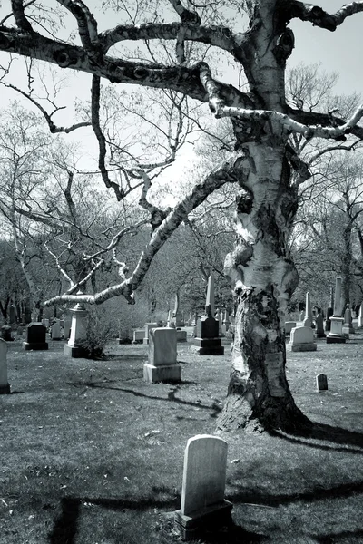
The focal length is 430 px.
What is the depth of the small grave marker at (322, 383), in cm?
923.4
